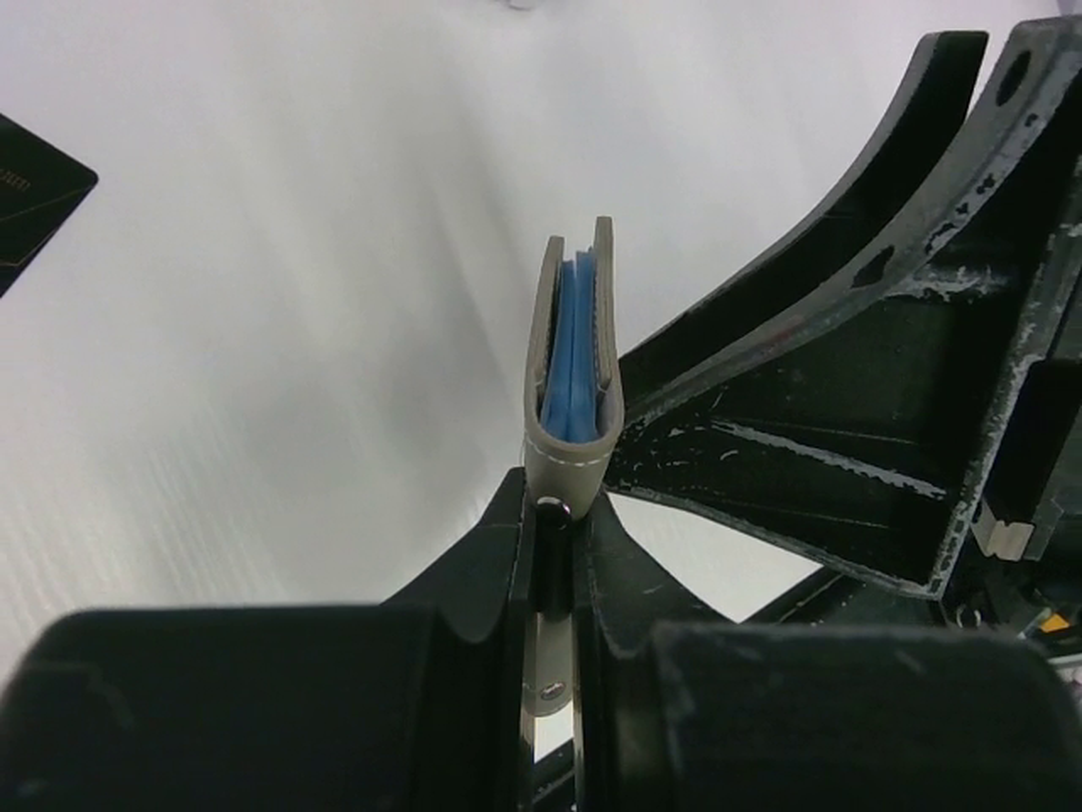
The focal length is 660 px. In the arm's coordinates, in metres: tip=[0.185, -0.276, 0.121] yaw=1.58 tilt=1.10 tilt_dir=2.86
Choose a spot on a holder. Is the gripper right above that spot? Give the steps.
Holder: at (573, 362)
Where the gripper would land: (417, 499)
Gap right in the image ≈ -0.011 m (as if seen from straight overhead; perspective puts the point's pixel right of the landing spot)
Gap up in the image ≈ 0.023 m
Image right, in the arm's axes = (cos(yaw), sin(yaw)) = (cos(1.58), sin(1.58)) = (-0.009, 1.000)
Image up, in the arm's axes = (-sin(yaw), cos(yaw)) = (-1.000, -0.009)
Move = gap right × image right + gap up × image up = -0.011 × (-0.009, 1.000) + 0.023 × (-1.000, -0.009) = (-0.023, -0.011) m
New position = tip + move = (0.185, -0.276) + (-0.023, -0.011) = (0.162, -0.287) m
Length of the move = √((-0.023)² + (-0.011)²) = 0.025 m
Lined up (within 0.02 m)? 0.025 ≥ 0.02, so no
